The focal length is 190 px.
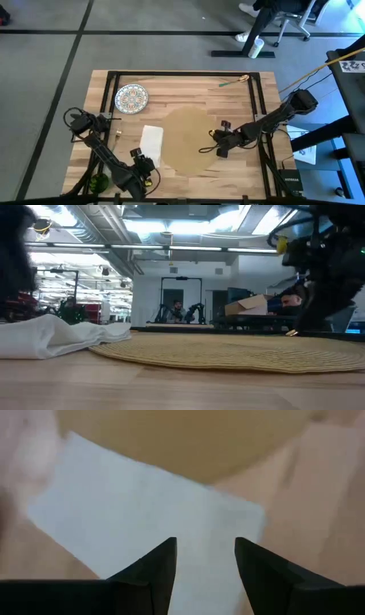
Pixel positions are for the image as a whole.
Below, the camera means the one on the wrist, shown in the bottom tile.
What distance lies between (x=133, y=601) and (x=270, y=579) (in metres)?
0.046

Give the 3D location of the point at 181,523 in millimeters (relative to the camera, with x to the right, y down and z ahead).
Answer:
(-2, 9, 180)

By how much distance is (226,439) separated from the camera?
181mm

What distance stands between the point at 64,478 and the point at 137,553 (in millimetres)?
145

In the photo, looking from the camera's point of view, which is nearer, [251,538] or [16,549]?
[251,538]

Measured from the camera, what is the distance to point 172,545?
0.303 ft

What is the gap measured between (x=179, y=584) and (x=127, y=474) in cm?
13.0

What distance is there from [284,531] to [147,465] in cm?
15.0

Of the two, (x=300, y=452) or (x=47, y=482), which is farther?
(x=47, y=482)

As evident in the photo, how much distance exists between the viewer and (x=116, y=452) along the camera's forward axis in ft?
0.715

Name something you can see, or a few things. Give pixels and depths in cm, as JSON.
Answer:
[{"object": "white cloth", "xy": [142, 518], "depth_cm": 19.3}]

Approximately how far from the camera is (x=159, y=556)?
0.252 ft

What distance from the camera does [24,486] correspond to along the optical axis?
256 millimetres

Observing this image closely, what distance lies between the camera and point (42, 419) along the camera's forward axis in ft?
0.881

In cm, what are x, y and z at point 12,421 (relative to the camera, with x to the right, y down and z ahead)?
(-27.1, -14.7, 29.0)

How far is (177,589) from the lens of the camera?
17.0cm

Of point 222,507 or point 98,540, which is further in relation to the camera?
point 98,540

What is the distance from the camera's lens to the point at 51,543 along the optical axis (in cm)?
22.4
